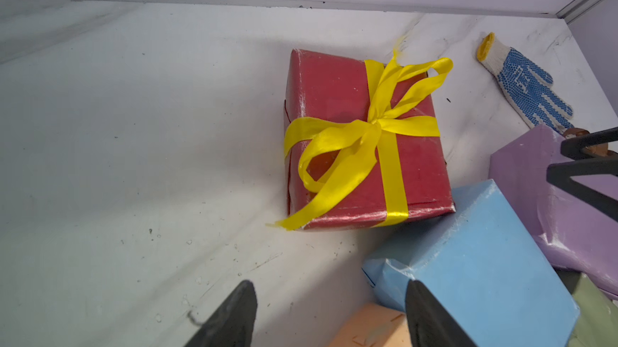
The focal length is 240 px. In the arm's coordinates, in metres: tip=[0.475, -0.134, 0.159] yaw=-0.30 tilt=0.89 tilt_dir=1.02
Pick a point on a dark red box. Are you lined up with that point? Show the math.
Dark red box: at (327, 93)
Going straight down, the gripper lands at: (291, 276)
Error right in the picture ≈ 0.010 m
Error up in the picture ≈ 0.130 m
Picture right, in the arm's axes = (cos(yaw), sin(yaw)) = (cos(-0.30), sin(-0.30)) = (0.955, -0.296)
Picture up, in the arm's axes = (-sin(yaw), cos(yaw)) = (0.296, 0.955)
Move = error right × picture right + error up × picture up = 0.010 × (0.955, -0.296) + 0.130 × (0.296, 0.955) = (0.048, 0.121) m
Goal = tip + move = (0.475, -0.134) + (0.048, 0.121) = (0.523, -0.013) m
Distance to move = √(0.048² + 0.121²) = 0.130 m
Lined up (within 0.02 m)? 0.130 ≥ 0.02, so no
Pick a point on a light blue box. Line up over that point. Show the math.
Light blue box: at (471, 266)
Going straight down, the gripper lands at: (291, 276)
Error right in the picture ≈ 0.130 m
Error up in the picture ≈ 0.008 m
Picture right, in the arm's axes = (cos(yaw), sin(yaw)) = (cos(-0.30), sin(-0.30)) = (0.955, -0.296)
Picture up, in the arm's axes = (-sin(yaw), cos(yaw)) = (0.296, 0.955)
Move = error right × picture right + error up × picture up = 0.130 × (0.955, -0.296) + 0.008 × (0.296, 0.955) = (0.127, -0.031) m
Goal = tip + move = (0.475, -0.134) + (0.127, -0.031) = (0.602, -0.165) m
Distance to move = √(0.127² + (-0.031)²) = 0.131 m
Already lined up (within 0.02 m)? 0.131 ≥ 0.02, so no
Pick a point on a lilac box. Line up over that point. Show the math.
Lilac box: at (516, 170)
Going straight down, the gripper lands at: (291, 276)
Error right in the picture ≈ 0.258 m
Error up in the picture ≈ 0.107 m
Picture right, in the arm's axes = (cos(yaw), sin(yaw)) = (cos(-0.30), sin(-0.30)) = (0.955, -0.296)
Picture up, in the arm's axes = (-sin(yaw), cos(yaw)) = (0.296, 0.955)
Move = error right × picture right + error up × picture up = 0.258 × (0.955, -0.296) + 0.107 × (0.296, 0.955) = (0.278, 0.026) m
Goal = tip + move = (0.475, -0.134) + (0.278, 0.026) = (0.753, -0.108) m
Distance to move = √(0.278² + 0.026²) = 0.279 m
Already lined up (within 0.02 m)? 0.279 ≥ 0.02, so no
